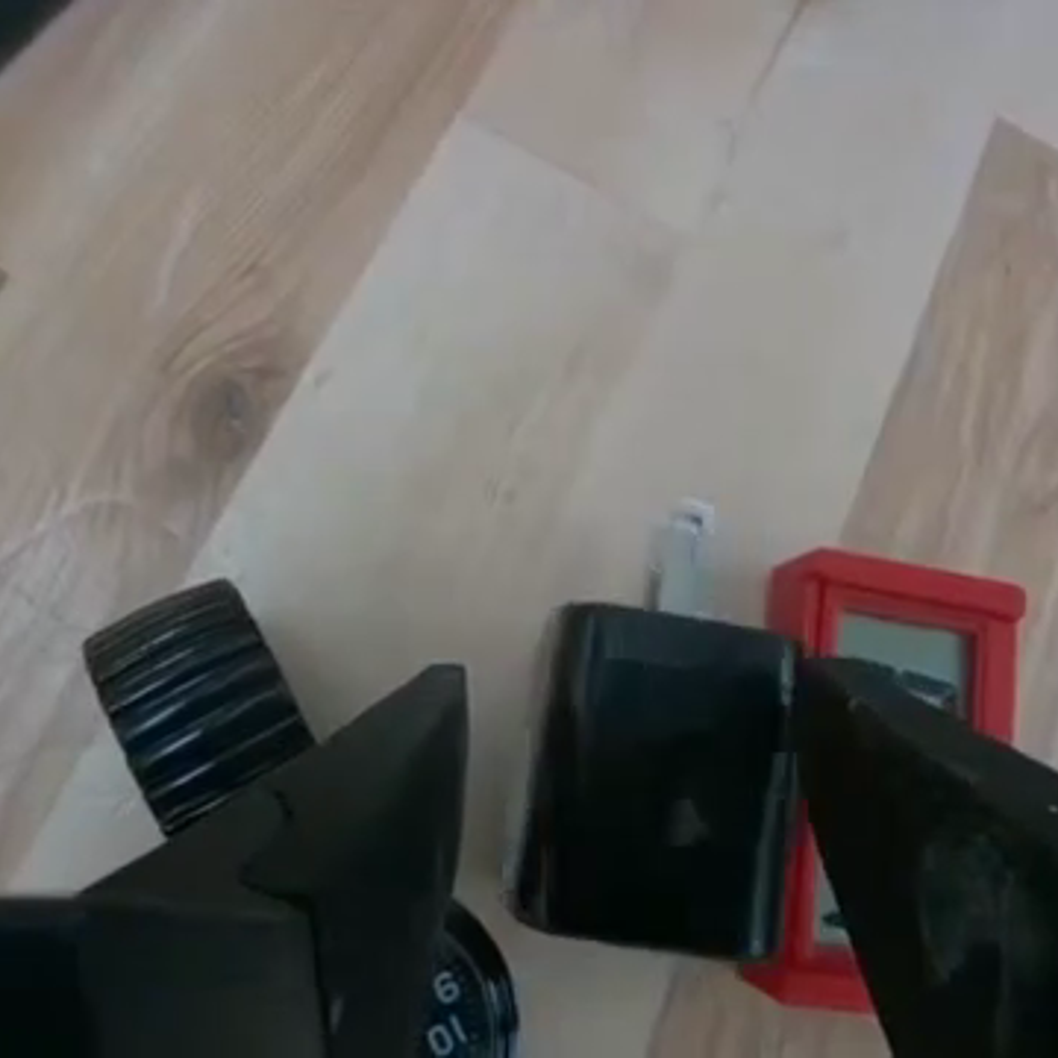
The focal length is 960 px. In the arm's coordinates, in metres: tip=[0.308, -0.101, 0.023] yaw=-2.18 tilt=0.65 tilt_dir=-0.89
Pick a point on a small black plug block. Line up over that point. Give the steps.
Small black plug block: at (653, 777)
Spot straight below the gripper: (634, 707)
Error right in the image ≈ 0.003 m
Error up in the image ≈ -0.008 m
Image right, in the arm's axes = (cos(yaw), sin(yaw)) = (cos(-2.18), sin(-2.18)) = (-0.572, -0.820)
Image up, in the arm's axes = (-sin(yaw), cos(yaw)) = (0.820, -0.572)
Move = error right × image right + error up × image up = 0.003 × (-0.572, -0.820) + (-0.008) × (0.820, -0.572) = (-0.008, 0.002) m
Target = tip + move = (0.308, -0.101) + (-0.008, 0.002) = (0.300, -0.099) m
Length of the move = √((-0.008)² + 0.002²) = 0.008 m
Lined up to begin with (within 0.02 m)? 0.008 < 0.02, so yes
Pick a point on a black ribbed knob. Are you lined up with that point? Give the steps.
Black ribbed knob: at (201, 692)
Spot straight below the gripper: (634, 707)
Error right in the image ≈ -0.049 m
Error up in the image ≈ 0.001 m
Image right, in the arm's axes = (cos(yaw), sin(yaw)) = (cos(-2.18), sin(-2.18)) = (-0.572, -0.820)
Image up, in the arm's axes = (-sin(yaw), cos(yaw)) = (0.820, -0.572)
Move = error right × image right + error up × image up = -0.049 × (-0.572, -0.820) + 0.001 × (0.820, -0.572) = (0.029, 0.040) m
Target = tip + move = (0.308, -0.101) + (0.029, 0.040) = (0.337, -0.061) m
Length of the move = √(0.029² + 0.040²) = 0.049 m
Lined up (within 0.02 m)? 0.049 ≥ 0.02, so no
